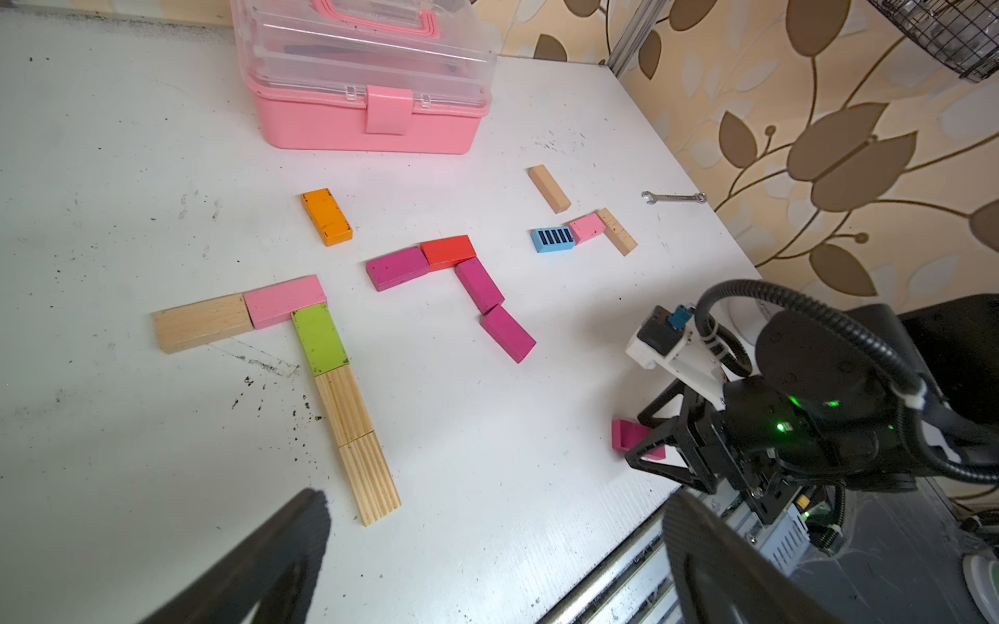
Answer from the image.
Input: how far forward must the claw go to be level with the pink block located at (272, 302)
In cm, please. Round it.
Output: 21cm
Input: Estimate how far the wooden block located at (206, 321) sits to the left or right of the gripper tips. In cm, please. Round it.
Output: 23cm left
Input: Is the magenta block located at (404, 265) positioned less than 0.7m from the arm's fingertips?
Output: yes
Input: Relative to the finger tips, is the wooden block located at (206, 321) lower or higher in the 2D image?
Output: higher
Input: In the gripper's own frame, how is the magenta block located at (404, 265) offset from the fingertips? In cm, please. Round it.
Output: 10cm left / 4cm down / 29cm forward
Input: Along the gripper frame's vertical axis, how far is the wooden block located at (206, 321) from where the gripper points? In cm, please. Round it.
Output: 5cm down
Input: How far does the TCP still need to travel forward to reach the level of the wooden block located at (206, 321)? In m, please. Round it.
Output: 0.18m
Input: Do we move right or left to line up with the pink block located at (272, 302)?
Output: left
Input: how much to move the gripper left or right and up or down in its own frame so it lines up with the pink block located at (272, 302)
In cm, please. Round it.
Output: 20cm left / 4cm down
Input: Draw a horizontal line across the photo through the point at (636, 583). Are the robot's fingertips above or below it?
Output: above
